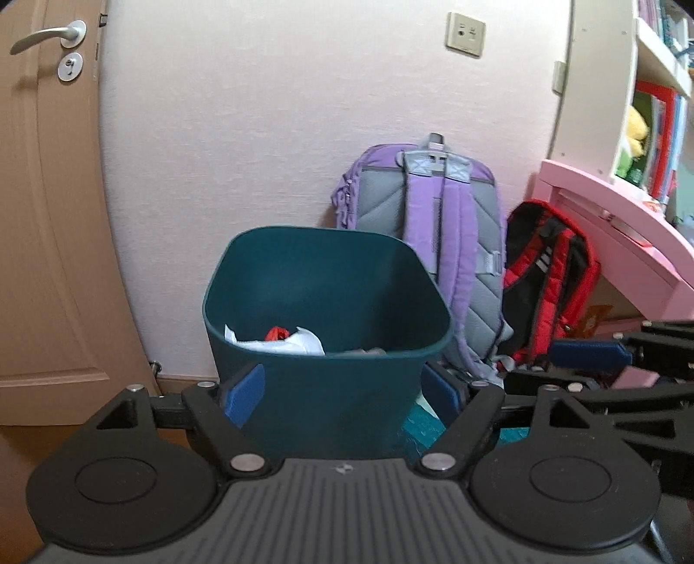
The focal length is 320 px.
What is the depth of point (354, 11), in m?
0.416
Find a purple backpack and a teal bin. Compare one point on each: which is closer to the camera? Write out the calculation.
Purple backpack: pixel (438, 207), depth ~ 53.5 cm
Teal bin: pixel (322, 382), depth ~ 23.7 cm
Compare the depths: 23.7 < 53.5
Closer: teal bin
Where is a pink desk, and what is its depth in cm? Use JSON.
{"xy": [606, 207], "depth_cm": 42.8}
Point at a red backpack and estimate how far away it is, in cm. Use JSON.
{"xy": [550, 278], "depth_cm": 53.4}
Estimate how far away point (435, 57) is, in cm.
47.9
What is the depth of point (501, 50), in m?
0.467
